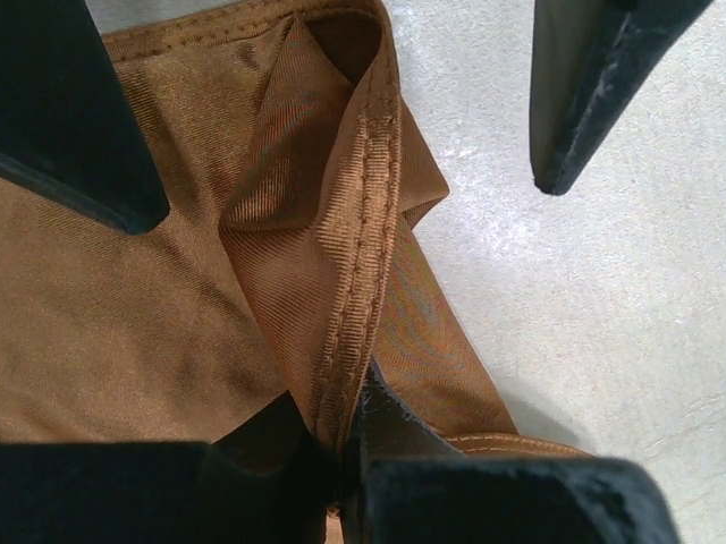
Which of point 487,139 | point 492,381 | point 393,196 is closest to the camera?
point 393,196

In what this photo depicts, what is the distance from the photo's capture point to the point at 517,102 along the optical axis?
15.0cm

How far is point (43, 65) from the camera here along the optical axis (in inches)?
3.12

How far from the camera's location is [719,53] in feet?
0.55

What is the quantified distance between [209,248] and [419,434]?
0.08 meters

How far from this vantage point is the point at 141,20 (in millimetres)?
117

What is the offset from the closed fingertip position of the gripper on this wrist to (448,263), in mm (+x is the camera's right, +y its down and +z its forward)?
(32, -29, 9)

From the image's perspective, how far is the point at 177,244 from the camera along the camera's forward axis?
0.13m

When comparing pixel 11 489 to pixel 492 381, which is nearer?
pixel 11 489

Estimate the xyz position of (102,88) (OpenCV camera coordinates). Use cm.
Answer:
(-5.0, -3.5, 9.3)

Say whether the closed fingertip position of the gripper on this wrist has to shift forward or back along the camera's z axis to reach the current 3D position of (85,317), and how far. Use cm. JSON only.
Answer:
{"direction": "back", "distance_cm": 1.9}

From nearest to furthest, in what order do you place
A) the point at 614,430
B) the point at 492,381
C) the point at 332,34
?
1. the point at 332,34
2. the point at 492,381
3. the point at 614,430

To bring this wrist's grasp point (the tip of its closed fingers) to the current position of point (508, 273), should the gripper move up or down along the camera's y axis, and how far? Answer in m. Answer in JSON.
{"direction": "up", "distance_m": 0.026}

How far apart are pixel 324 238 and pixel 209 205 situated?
0.210ft

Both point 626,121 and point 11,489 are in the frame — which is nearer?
point 11,489

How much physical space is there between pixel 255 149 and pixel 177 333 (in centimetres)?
5.7

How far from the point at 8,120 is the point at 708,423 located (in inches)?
10.47

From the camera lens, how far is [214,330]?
139mm

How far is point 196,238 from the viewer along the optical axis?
13.2 centimetres

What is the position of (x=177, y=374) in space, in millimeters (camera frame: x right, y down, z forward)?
(-53, 29, 139)

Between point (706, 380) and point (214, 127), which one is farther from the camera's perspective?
point (706, 380)

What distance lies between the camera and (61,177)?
0.264 feet

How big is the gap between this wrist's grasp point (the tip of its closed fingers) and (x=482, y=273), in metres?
0.05

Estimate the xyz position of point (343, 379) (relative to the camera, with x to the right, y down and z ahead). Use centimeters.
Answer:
(-0.3, 1.8, 8.0)

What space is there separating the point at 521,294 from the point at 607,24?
4.76 inches

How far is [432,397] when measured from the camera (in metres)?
0.16

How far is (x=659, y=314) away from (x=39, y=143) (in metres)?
0.20
